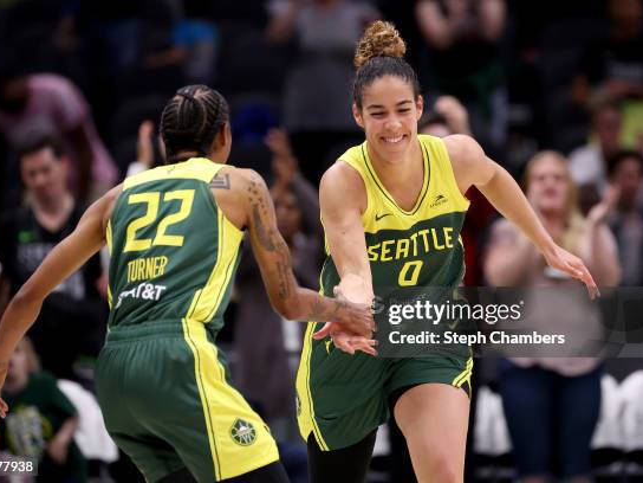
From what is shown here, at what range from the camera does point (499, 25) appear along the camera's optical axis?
73.2 feet

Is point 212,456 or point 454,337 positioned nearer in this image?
point 212,456

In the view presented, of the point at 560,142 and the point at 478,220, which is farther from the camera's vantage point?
the point at 560,142

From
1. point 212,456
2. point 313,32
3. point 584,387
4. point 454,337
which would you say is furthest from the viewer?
point 313,32

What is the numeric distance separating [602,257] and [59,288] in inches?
129

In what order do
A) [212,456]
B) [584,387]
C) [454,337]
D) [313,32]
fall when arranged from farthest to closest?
1. [313,32]
2. [584,387]
3. [454,337]
4. [212,456]

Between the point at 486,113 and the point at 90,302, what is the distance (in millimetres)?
5814

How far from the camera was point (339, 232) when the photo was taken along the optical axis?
36.1ft

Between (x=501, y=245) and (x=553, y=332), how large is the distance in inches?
176

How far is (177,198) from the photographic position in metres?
9.72

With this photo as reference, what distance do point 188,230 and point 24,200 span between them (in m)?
9.91

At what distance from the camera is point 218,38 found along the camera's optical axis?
24996mm

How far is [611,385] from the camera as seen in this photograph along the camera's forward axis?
56.7 ft

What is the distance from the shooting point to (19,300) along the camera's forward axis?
10066 millimetres

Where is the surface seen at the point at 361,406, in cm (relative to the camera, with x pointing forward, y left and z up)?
(1149, -16, -67)

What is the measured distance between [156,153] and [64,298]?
70.6 inches

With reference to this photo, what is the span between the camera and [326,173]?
11.3 m

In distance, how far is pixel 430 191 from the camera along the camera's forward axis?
1139 centimetres

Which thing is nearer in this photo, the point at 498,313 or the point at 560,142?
the point at 498,313

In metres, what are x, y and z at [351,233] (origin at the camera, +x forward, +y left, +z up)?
(10.94, -0.12, 0.03)

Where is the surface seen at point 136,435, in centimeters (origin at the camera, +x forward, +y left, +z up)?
(970, 64, -67)

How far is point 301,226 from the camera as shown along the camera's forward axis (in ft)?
58.2

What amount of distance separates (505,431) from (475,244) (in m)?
1.39
